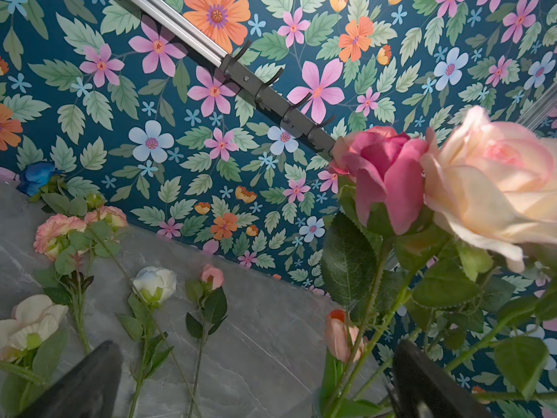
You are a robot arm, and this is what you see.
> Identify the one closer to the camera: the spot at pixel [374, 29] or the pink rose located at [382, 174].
The pink rose located at [382, 174]
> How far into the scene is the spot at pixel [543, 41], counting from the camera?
72.5 cm
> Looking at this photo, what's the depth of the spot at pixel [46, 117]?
46.9 cm
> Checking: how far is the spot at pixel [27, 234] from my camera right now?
43.1 cm
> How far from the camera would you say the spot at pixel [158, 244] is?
61.4 cm
